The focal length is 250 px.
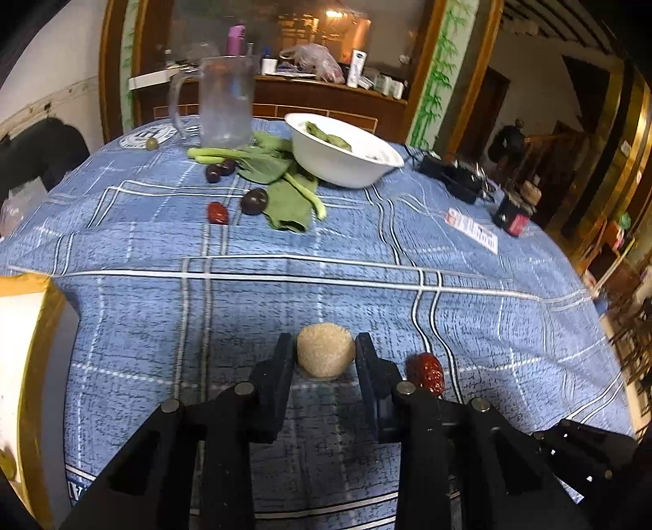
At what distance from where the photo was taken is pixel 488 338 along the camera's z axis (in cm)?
17.0

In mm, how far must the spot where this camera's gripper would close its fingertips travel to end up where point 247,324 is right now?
49

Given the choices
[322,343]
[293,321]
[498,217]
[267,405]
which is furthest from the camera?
[498,217]

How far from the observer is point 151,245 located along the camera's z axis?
160 millimetres

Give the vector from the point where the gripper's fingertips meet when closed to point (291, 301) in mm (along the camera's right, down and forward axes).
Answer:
(-21, -18, 30)

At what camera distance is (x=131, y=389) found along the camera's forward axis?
98mm

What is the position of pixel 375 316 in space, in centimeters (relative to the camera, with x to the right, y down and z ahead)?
(3.5, 2.9, 16.5)

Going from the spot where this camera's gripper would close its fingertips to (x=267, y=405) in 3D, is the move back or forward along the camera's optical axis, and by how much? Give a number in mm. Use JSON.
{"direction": "back", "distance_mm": 57}

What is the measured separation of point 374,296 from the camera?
16.7 centimetres

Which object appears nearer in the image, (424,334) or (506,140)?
(424,334)

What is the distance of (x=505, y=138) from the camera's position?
2146 millimetres

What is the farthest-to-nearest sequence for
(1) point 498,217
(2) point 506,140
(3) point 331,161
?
(2) point 506,140 → (1) point 498,217 → (3) point 331,161

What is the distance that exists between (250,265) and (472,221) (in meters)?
0.318

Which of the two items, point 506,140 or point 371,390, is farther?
point 506,140

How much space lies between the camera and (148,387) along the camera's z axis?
0.337ft

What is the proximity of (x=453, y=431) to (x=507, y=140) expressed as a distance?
343.8 centimetres

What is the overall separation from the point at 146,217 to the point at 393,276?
0.224 meters

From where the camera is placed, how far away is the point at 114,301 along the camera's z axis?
12.7cm

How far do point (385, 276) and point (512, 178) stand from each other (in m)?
3.506

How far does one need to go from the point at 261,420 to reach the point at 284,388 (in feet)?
0.066

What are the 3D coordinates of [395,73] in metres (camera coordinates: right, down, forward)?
(0.322, -0.905, 0.825)

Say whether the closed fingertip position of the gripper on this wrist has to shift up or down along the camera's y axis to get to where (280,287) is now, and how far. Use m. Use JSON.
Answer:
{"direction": "up", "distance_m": 0.026}

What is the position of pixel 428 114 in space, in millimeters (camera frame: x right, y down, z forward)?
(499, -766, 944)

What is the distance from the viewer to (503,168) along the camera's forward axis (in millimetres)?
2469

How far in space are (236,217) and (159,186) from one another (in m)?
0.121

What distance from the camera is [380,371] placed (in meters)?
0.090

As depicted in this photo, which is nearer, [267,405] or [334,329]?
[267,405]
